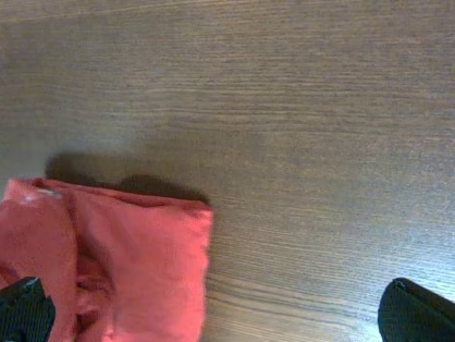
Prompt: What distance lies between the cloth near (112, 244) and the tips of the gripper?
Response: Approximately 25.5 centimeters.

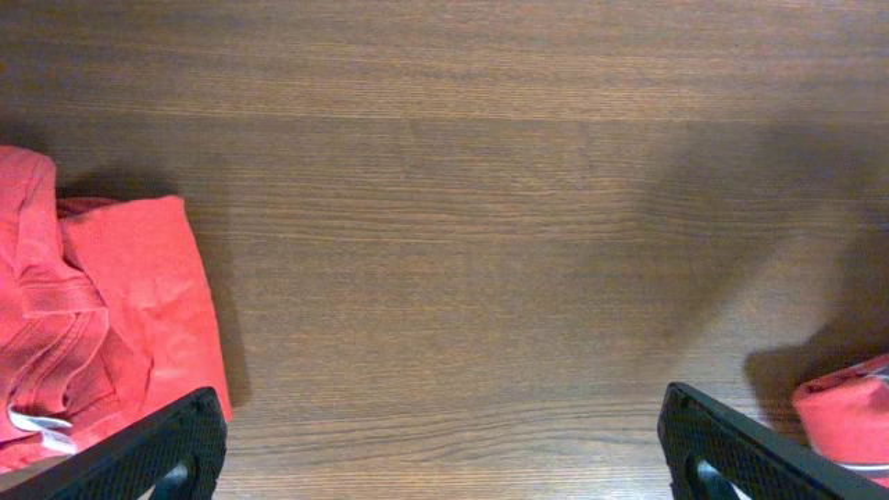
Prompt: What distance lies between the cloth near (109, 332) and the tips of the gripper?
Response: Approximately 32.5 centimeters.

